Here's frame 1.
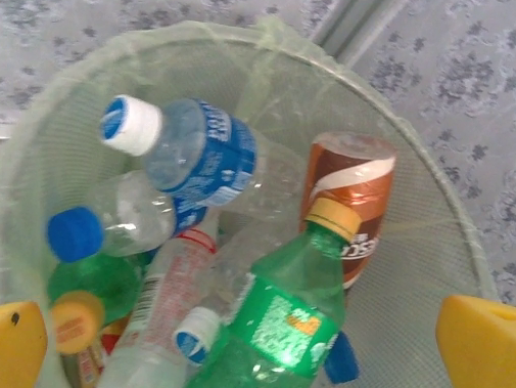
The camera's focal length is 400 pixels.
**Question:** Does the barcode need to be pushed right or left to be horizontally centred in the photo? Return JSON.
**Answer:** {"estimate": "right"}

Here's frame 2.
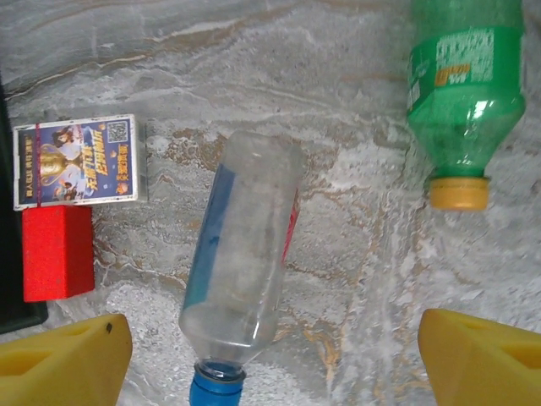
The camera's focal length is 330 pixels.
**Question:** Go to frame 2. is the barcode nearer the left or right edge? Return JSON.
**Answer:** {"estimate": "left"}

